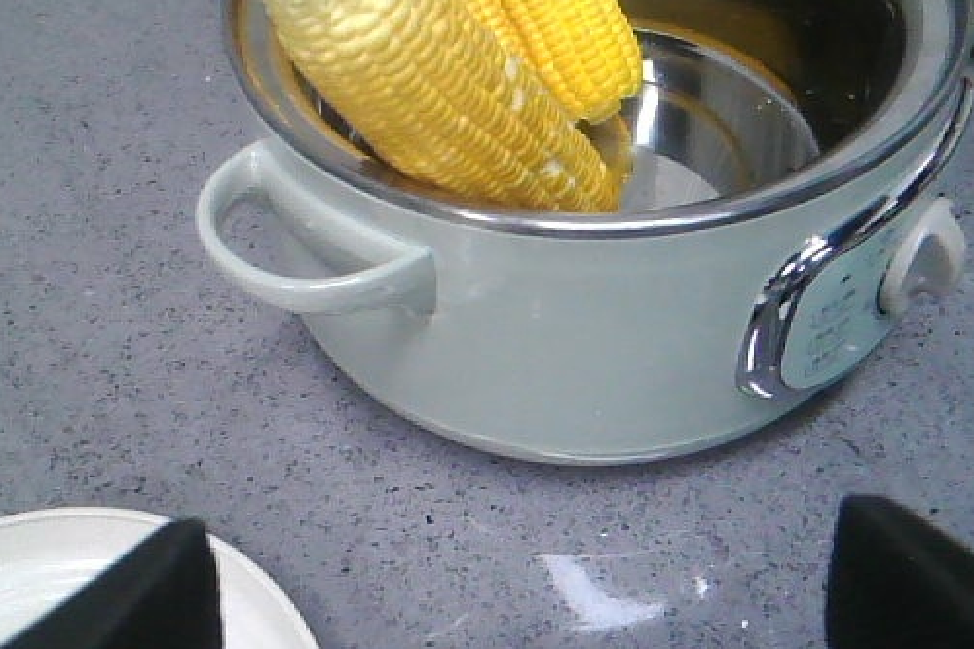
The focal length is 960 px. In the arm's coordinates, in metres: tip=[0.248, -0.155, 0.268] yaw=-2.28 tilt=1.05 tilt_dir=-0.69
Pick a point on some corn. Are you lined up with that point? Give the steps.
Corn: pixel (373, 28)
Spot straight below the gripper: below the picture
Error right in the picture ≈ -0.034 m
Error up in the picture ≈ 0.138 m
Picture right, in the arm's axes = (cos(yaw), sin(yaw)) = (cos(-2.28), sin(-2.28)) = (-0.651, -0.759)
Picture up, in the arm's axes = (-sin(yaw), cos(yaw)) = (0.759, -0.651)
Move = error right * picture right + error up * picture up = -0.034 * (-0.651, -0.759) + 0.138 * (0.759, -0.651) = (0.127, -0.064) m
Goal = tip + move = (0.248, -0.155) + (0.127, -0.064) = (0.375, -0.219) m
Length of the move = sqrt(0.127^2 + (-0.064)^2) = 0.142 m
Lined up (within 0.02 m)? 0.142 >= 0.02, so no
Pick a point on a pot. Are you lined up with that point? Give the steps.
Pot: pixel (653, 330)
Spot straight below the gripper: below the picture
Error right in the picture ≈ 0.036 m
Error up in the picture ≈ 0.115 m
Picture right, in the arm's axes = (cos(yaw), sin(yaw)) = (cos(-2.28), sin(-2.28)) = (-0.651, -0.759)
Picture up, in the arm's axes = (-sin(yaw), cos(yaw)) = (0.759, -0.651)
Move = error right * picture right + error up * picture up = 0.036 * (-0.651, -0.759) + 0.115 * (0.759, -0.651) = (0.064, -0.102) m
Goal = tip + move = (0.248, -0.155) + (0.064, -0.102) = (0.312, -0.257) m
Length of the move = sqrt(0.064^2 + (-0.102)^2) = 0.120 m
Lined up (within 0.02 m)? 0.120 >= 0.02, so no
